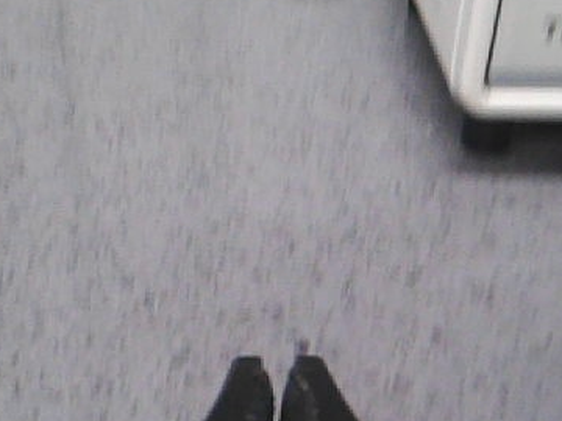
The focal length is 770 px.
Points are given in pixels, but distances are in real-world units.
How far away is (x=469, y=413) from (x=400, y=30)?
24.9 centimetres

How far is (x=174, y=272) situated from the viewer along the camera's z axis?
0.225 m

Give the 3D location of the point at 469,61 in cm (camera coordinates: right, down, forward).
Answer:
(6.0, -4.8, 24.6)

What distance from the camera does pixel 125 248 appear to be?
0.766 feet

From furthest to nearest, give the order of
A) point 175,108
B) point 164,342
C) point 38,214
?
point 175,108 > point 38,214 > point 164,342

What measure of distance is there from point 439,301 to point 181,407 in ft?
0.252

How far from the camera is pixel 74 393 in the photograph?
18.6 cm

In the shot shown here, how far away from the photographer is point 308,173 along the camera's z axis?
27.0 cm

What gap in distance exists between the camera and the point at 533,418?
0.589ft

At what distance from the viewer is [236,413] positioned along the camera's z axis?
0.093 metres

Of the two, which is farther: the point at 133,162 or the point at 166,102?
the point at 166,102

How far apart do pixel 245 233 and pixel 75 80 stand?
0.449 ft

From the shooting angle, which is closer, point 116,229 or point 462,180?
point 116,229

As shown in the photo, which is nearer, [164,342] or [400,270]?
[164,342]

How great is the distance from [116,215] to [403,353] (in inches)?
4.12

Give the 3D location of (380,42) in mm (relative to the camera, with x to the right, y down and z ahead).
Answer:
(48, -82, 374)

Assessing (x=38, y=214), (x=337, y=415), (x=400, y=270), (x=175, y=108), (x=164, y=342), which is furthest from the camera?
(x=175, y=108)

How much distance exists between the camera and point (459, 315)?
209 mm

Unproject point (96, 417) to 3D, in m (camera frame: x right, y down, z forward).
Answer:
(-0.043, 0.048, 0.180)

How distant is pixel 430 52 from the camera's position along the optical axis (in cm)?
36.2

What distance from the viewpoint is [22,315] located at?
208mm

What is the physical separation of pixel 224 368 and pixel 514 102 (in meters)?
0.122
